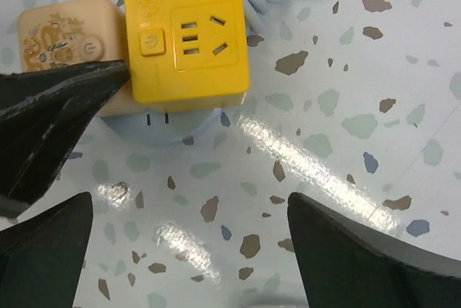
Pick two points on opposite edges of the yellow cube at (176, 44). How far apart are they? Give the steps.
Real size: about 5.8 cm
Edges: (129, 49), (245, 38)
Size in the image = sqrt((245 - 129)^2 + (49 - 38)^2) = 117 px
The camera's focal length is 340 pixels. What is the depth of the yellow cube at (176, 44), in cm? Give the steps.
Depth = focal length * real size / size in the image = 340 * 5.8 / 117 = 16.9 cm
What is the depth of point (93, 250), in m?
0.27
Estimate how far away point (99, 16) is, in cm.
17.1
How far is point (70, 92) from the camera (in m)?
0.14
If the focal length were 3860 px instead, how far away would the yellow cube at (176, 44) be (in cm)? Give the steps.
Depth = focal length * real size / size in the image = 3860 * 5.8 / 117 = 191.4 cm
